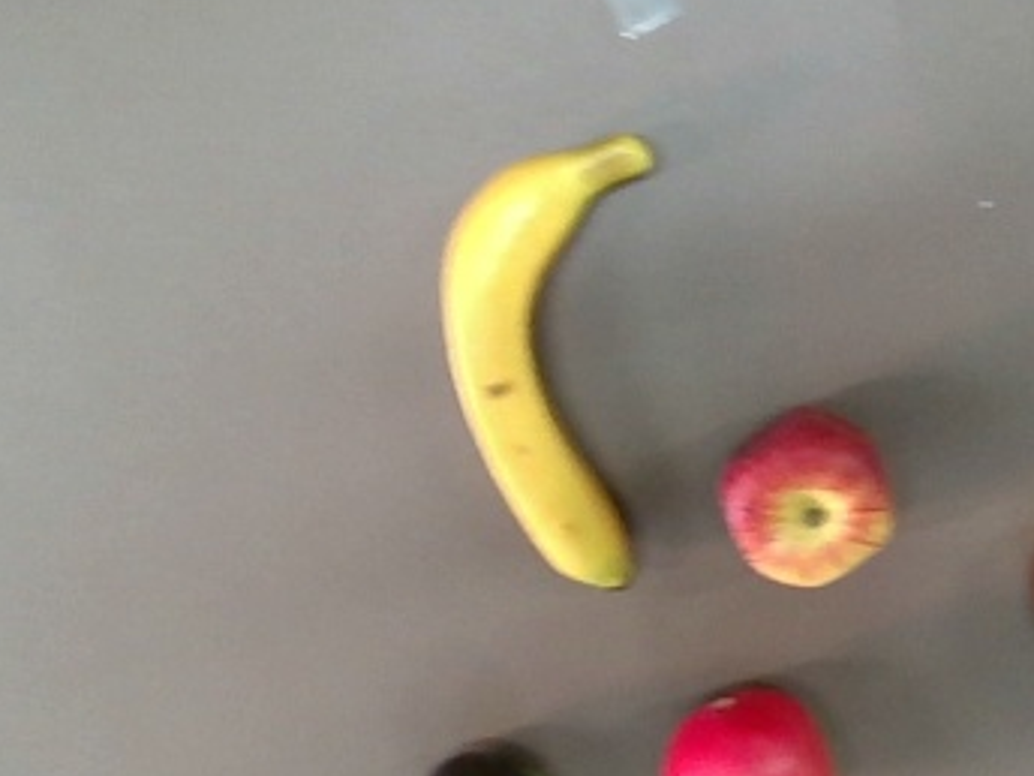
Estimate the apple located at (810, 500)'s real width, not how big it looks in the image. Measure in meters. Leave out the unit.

0.066

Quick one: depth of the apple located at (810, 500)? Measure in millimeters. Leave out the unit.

454

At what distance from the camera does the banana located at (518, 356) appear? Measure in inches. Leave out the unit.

18.5

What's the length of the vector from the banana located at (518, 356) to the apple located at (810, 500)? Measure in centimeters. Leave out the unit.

13.0

